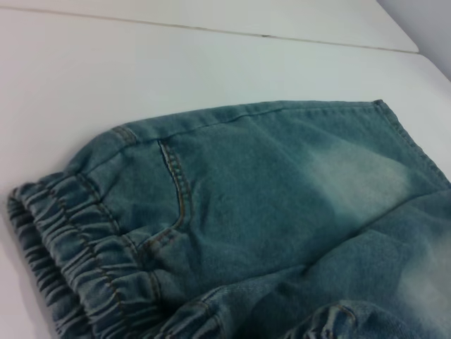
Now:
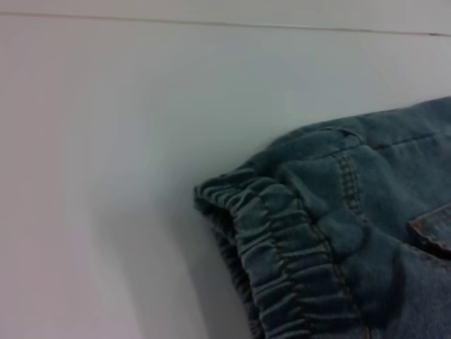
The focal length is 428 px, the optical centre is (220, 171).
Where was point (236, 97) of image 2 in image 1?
[56, 91]
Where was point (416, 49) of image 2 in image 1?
[246, 51]
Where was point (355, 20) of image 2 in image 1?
[190, 20]
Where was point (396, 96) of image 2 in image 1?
[223, 94]
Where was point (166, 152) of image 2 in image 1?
out of view
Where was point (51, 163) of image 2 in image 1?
out of view
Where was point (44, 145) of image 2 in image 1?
out of view
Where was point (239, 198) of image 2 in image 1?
[42, 198]
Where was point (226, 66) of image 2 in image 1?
[47, 58]
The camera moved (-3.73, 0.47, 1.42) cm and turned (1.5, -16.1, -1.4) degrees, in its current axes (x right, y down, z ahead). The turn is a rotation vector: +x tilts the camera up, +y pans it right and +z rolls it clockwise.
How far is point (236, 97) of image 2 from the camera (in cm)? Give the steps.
Same point in image 1: (56, 91)
Lens distortion: small
With the camera's turn undone = (56, 91) rotated by (-1.5, 16.1, 1.4) degrees = (186, 105)
Disparity in x = 186 − 236 = -50 px
Pixels from centre = 186 − 220 = -34 px
Depth = (focal length × move right − pixels from centre × move ahead) / disparity = (428 × (-3.73) − (-34) × 1.42) / (-50) = (-1596.44 − (-48.28)) / (-50) = -1548.16 / (-50) = 31.0 cm
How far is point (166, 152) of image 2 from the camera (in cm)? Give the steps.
Same point in image 1: out of view, so can't triangulate
Depth ≈ 26.7 cm
